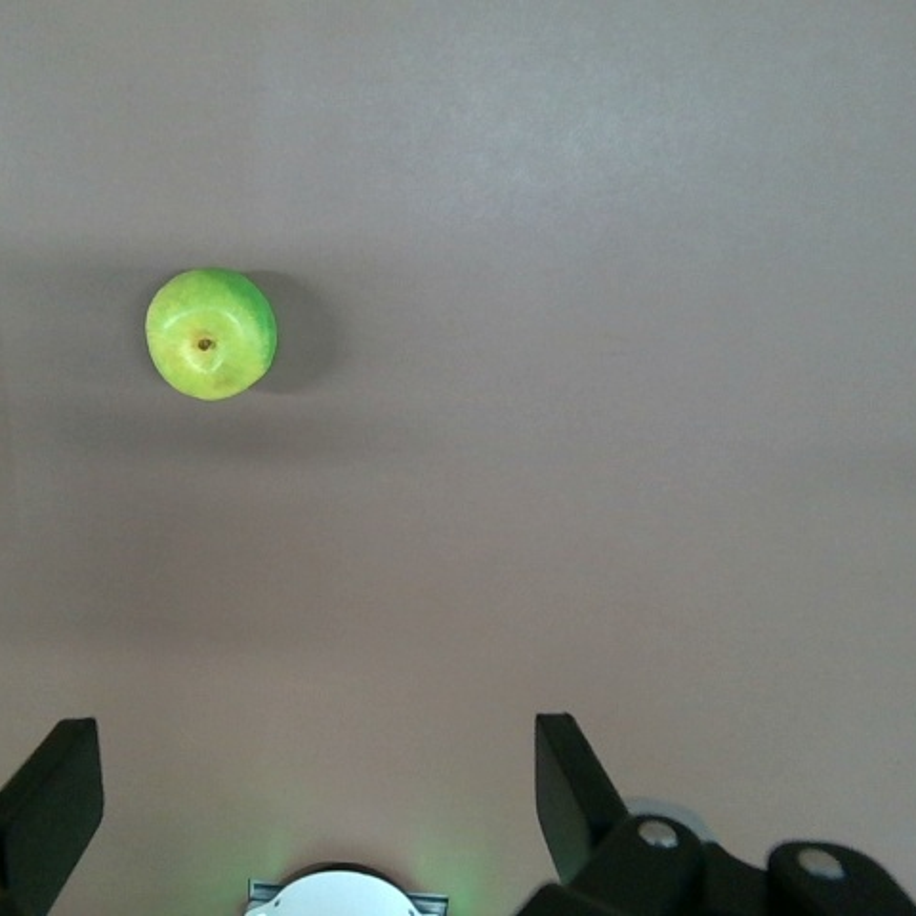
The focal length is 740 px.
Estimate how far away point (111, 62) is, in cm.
45.5
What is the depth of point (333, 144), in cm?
46.6
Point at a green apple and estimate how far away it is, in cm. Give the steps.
Location: (212, 329)
Edges: (210, 270), (210, 399)
Size in pixels = 399 - 270 = 129 px
Actual size ~ 7.9 cm
Depth = focal length * actual size / size in pixels = 740 * 7.9 / 129 = 45.3 cm
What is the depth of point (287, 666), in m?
0.600
